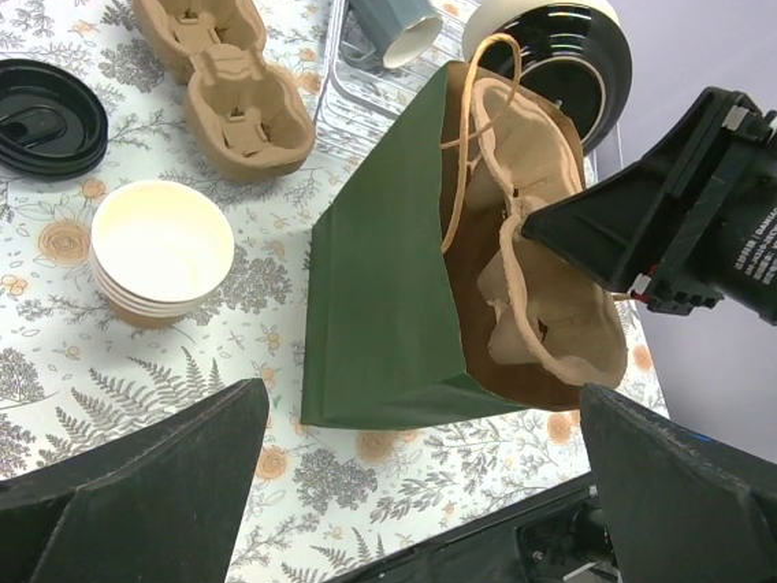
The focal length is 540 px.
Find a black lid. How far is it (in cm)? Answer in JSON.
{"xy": [52, 118], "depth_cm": 43.5}
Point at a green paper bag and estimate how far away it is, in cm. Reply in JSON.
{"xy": [400, 318], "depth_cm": 36.1}
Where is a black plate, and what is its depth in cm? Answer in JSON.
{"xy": [576, 49], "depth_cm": 59.5}
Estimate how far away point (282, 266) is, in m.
0.541
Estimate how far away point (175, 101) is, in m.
0.526
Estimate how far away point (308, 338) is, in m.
0.520
